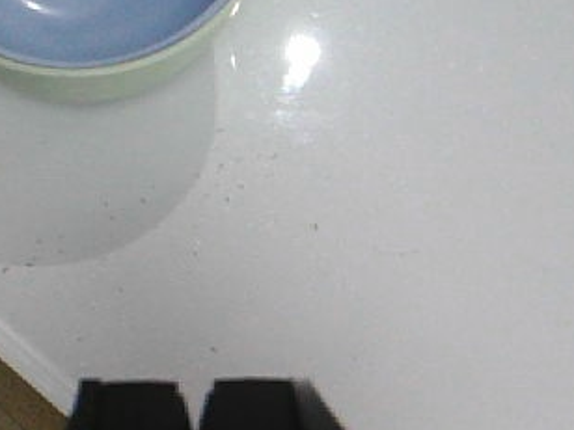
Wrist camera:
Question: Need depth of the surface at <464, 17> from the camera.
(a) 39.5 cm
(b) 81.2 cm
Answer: a

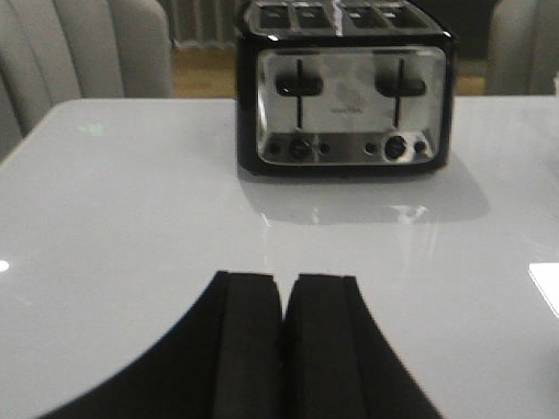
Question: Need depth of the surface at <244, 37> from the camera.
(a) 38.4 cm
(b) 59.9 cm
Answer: b

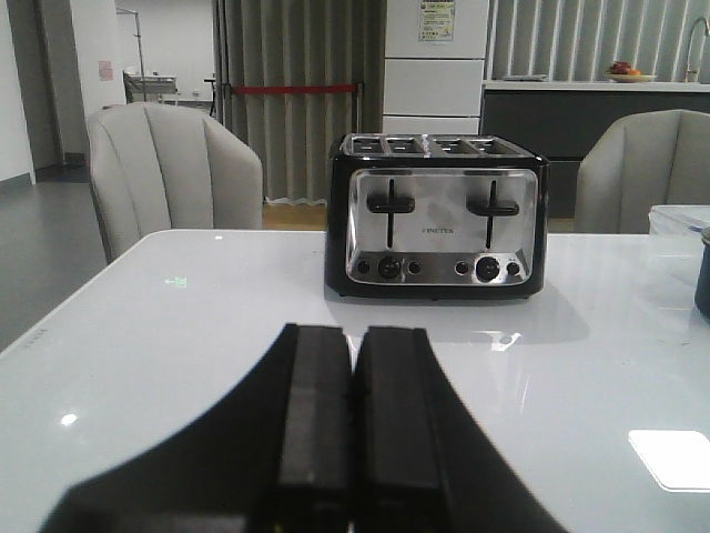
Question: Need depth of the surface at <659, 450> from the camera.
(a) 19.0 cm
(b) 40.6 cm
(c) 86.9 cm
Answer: b

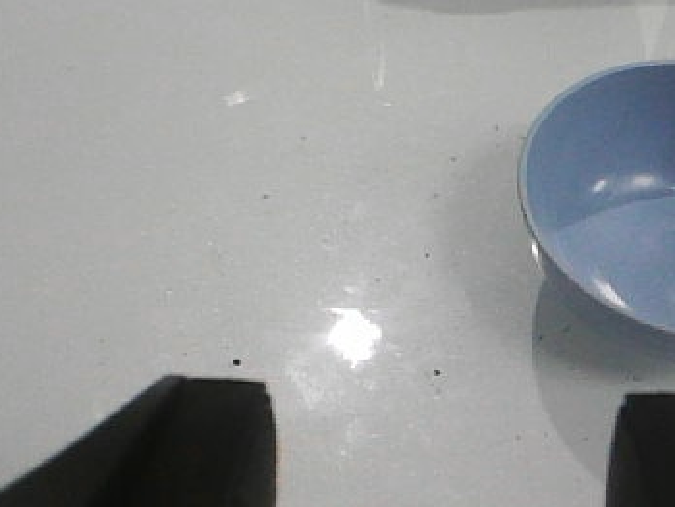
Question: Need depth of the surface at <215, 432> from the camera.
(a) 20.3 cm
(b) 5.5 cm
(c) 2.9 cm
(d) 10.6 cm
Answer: d

